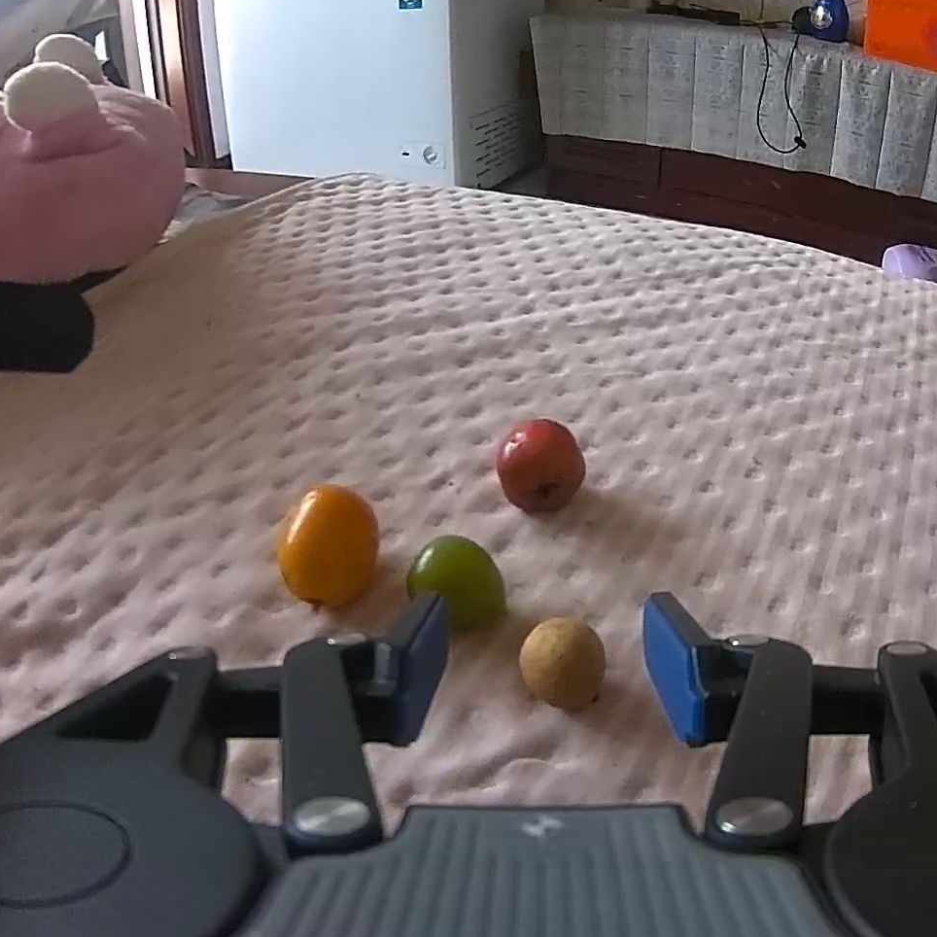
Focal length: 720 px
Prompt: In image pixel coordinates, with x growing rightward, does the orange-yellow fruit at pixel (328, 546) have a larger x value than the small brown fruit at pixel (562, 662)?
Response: no

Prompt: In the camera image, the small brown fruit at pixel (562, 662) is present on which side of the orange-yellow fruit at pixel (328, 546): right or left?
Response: right

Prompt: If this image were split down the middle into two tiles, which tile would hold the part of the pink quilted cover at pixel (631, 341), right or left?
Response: right

